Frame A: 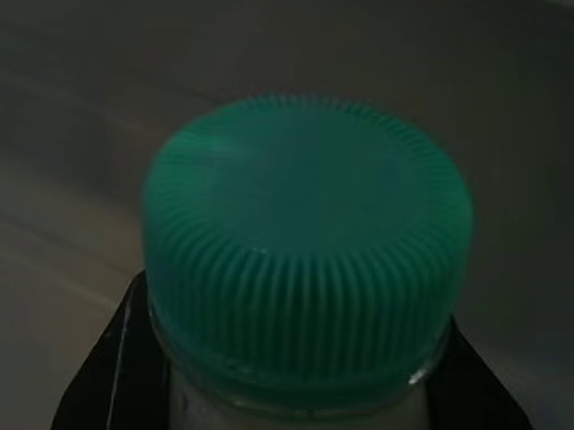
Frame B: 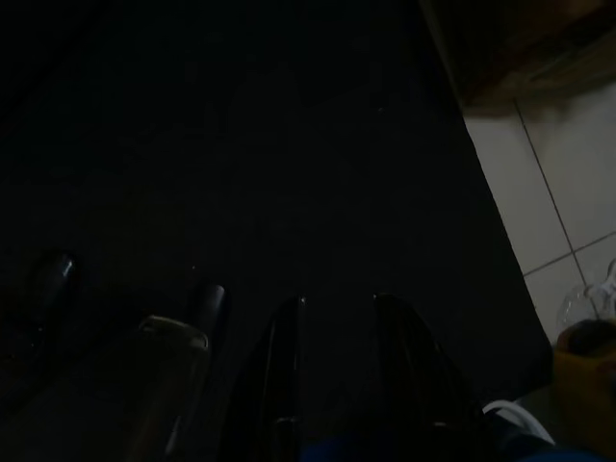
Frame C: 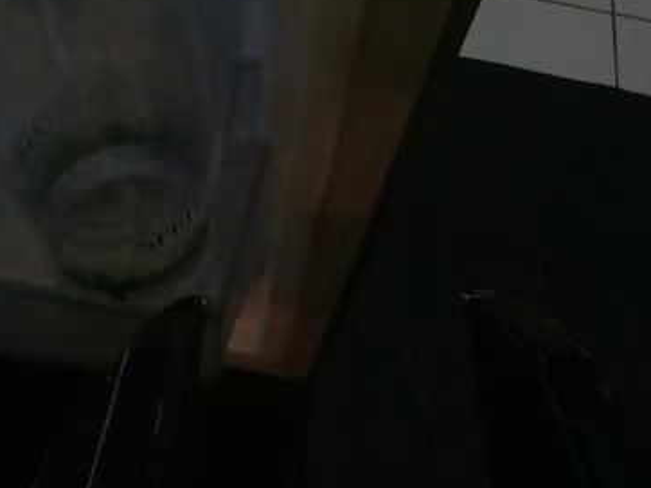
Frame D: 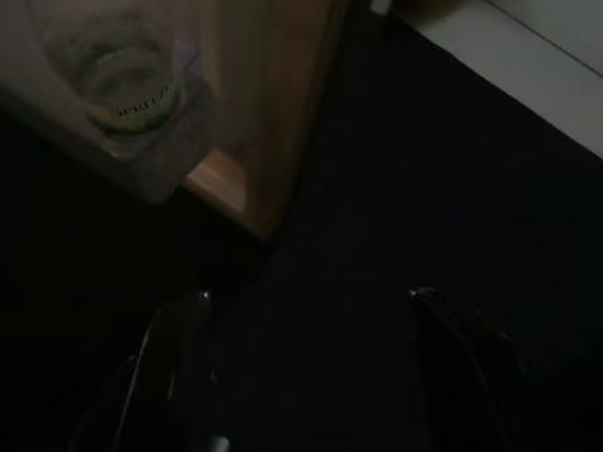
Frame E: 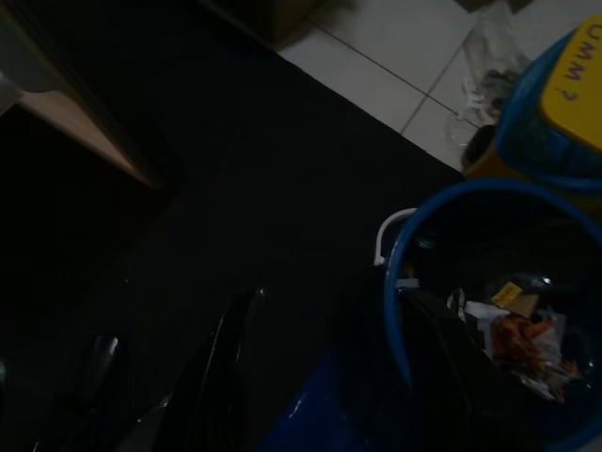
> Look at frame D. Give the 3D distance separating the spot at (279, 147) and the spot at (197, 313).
218mm
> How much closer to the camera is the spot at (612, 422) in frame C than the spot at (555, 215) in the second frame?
614mm
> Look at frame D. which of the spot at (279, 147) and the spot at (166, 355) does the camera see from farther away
the spot at (279, 147)
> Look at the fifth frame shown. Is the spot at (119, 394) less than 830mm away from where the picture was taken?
yes
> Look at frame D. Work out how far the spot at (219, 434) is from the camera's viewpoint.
591mm
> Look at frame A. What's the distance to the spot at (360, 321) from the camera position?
63mm
